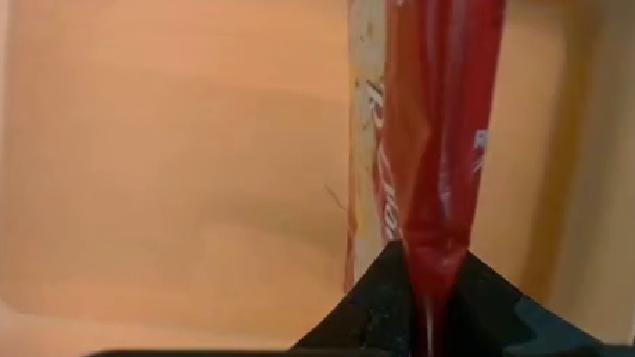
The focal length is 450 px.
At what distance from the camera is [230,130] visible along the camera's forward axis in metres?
0.189

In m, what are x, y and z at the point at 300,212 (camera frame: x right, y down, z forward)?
(-0.007, 0.014, 0.194)

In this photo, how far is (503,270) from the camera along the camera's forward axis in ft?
0.633

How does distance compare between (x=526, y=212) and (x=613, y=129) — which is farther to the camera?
(x=526, y=212)

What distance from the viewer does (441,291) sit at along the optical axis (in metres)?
0.078

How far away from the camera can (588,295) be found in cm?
17.6

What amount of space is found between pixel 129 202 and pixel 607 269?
19.7cm

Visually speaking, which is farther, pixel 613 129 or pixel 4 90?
pixel 4 90

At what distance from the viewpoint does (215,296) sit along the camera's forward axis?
0.200 metres

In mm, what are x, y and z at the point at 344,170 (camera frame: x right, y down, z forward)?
(12, -3, 190)

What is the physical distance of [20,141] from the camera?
192mm

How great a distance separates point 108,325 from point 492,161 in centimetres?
17.9

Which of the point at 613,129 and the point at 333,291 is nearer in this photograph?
the point at 613,129

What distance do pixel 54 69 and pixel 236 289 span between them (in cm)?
11.4

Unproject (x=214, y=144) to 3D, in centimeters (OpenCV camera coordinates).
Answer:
(-4.2, -1.4, 19.0)

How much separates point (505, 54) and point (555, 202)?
68 millimetres

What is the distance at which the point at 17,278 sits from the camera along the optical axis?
20.1cm

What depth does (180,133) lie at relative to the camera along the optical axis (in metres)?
0.190

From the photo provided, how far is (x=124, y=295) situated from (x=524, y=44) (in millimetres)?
199

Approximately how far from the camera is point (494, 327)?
0.061 meters

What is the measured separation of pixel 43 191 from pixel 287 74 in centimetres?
11.0
